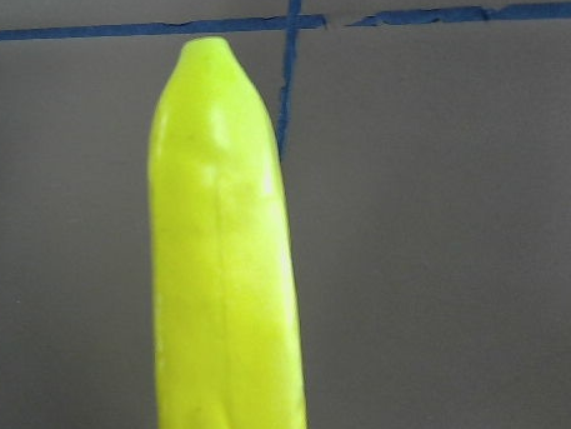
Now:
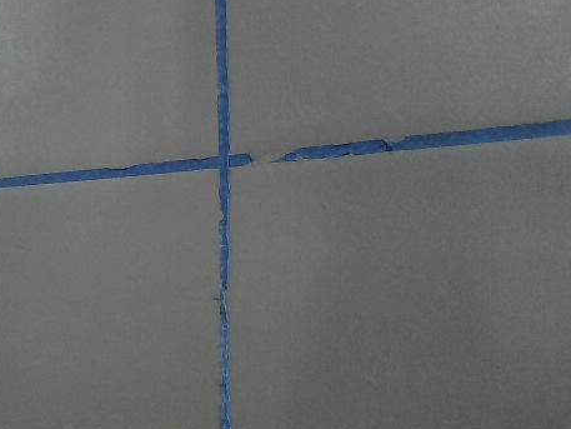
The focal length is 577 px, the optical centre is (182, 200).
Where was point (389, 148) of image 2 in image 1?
[486, 16]
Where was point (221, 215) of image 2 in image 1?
[284, 81]
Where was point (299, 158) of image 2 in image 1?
[379, 22]
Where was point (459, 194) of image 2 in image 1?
[559, 73]
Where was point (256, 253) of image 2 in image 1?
[317, 124]
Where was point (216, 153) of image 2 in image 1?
[285, 12]
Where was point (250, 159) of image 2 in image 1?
[323, 21]
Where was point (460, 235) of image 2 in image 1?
[552, 119]
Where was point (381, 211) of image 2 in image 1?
[465, 88]
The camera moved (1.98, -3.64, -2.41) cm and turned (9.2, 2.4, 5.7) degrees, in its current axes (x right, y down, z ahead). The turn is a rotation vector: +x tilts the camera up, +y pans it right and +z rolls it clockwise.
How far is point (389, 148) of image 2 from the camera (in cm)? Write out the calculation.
In image 1: (486, 16)
Lens distortion: small
Corrected for the turn = (486, 16) rotated by (-9.2, -2.4, -5.7) degrees = (430, 90)
Disparity in y = 90 − 148 = -58 px
Pixels from centre = 90 − 200 = -110 px
Depth = (focal length × move down − pixels from centre × move ahead) / disparity = (577 × (-3.64) − (-110) × (-2.41)) / (-58) = (-2100.28 − 265.1) / (-58) = -2365.38 / (-58) = 40.8 cm
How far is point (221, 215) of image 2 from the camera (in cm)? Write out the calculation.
In image 1: (284, 81)
Lens distortion: small
Corrected for the turn = (284, 81) rotated by (-9.2, -2.4, -5.7) degrees = (250, 168)
Disparity in y = 168 − 215 = -47 px
Pixels from centre = 168 − 200 = -32 px
Depth = (focal length × move down − pixels from centre × move ahead) / disparity = (577 × (-3.64) − (-32) × (-2.41)) / (-47) = (-2100.28 − 77.12) / (-47) = -2177.4 / (-47) = 46.3 cm
